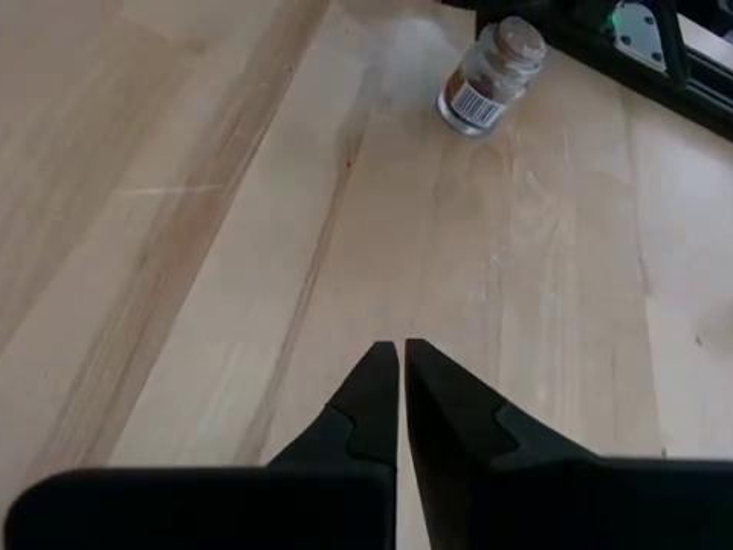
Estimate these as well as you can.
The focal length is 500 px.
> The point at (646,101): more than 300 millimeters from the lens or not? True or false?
True.
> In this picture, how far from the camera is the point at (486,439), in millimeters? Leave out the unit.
64
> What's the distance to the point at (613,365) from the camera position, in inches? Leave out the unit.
10.3
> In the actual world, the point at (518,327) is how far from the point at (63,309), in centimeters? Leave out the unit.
20.0
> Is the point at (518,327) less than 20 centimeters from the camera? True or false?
False.
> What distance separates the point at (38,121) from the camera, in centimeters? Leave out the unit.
20.0
